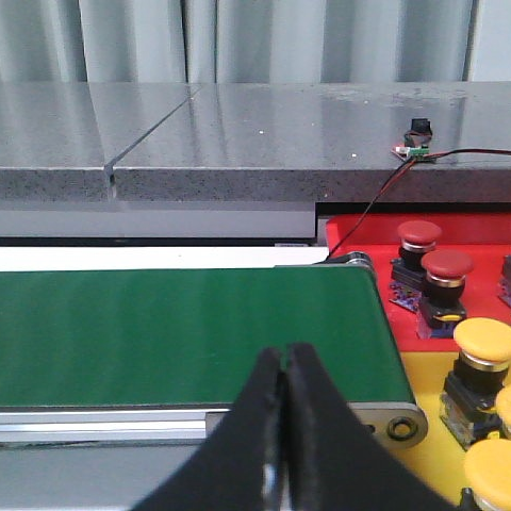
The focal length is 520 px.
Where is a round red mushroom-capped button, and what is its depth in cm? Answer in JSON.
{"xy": [446, 263], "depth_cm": 39.7}
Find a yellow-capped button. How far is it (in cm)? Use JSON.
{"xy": [507, 474], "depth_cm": 22.4}
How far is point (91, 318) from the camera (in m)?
0.35
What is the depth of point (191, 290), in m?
0.38
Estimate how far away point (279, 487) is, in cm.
6.8
